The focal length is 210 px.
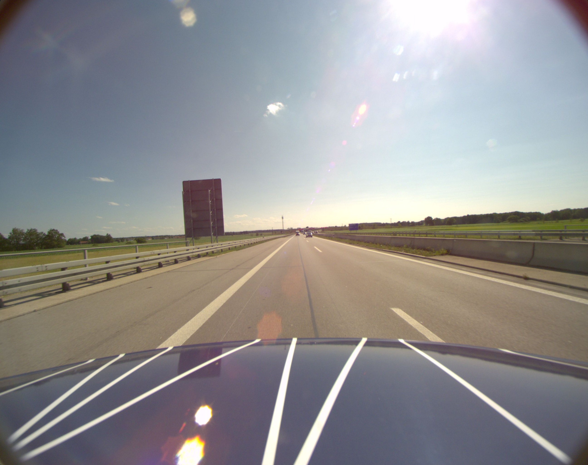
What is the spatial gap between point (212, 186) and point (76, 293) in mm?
15655

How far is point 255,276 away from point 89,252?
594cm

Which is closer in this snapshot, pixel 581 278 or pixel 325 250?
pixel 581 278

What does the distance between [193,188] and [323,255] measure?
1469cm

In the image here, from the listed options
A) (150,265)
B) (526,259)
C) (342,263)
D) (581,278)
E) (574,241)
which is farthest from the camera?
(574,241)

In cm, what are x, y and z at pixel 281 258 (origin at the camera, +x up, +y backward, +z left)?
(-153, -1334, 85)

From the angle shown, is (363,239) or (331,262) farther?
(363,239)

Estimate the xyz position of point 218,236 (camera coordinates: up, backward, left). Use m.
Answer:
(-0.16, -20.34, 7.60)

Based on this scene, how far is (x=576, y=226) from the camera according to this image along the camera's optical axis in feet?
53.4

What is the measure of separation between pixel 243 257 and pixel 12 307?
9.90m

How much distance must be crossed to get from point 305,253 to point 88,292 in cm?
1249

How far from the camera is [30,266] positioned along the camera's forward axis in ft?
142

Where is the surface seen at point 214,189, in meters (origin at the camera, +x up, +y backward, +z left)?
(4.46, -20.37, 8.00)

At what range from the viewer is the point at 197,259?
1353 centimetres

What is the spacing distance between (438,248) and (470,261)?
2635mm

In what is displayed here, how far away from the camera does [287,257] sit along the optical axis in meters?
13.7

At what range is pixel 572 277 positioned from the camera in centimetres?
574

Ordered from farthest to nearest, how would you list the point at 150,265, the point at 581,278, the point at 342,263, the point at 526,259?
the point at 342,263
the point at 150,265
the point at 526,259
the point at 581,278

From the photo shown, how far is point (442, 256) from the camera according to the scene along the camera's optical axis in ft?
34.0

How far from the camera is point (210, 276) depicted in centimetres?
835

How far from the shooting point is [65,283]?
18.2ft

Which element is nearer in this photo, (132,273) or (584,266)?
(584,266)

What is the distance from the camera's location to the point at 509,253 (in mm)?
7686
